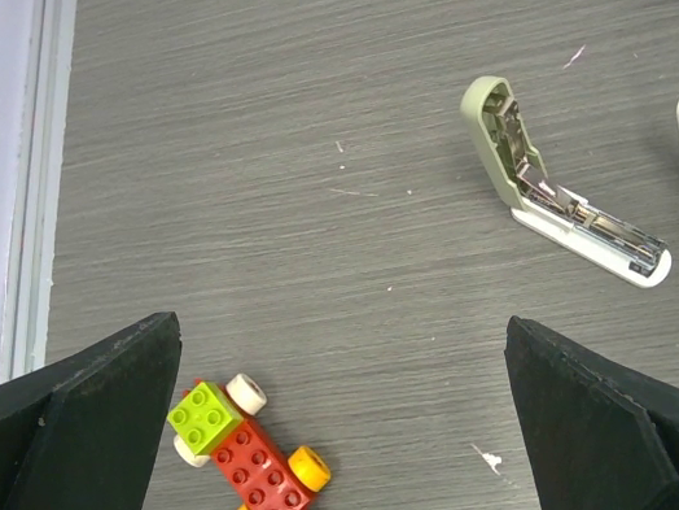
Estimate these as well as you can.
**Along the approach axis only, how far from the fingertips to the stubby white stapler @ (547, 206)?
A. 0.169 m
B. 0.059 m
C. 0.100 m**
A. 0.169 m

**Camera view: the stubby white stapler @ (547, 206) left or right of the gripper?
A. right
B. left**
A. right

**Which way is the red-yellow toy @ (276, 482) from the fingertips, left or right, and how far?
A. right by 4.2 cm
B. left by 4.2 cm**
B. left by 4.2 cm

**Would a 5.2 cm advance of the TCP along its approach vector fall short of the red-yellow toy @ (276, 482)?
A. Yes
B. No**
B. No

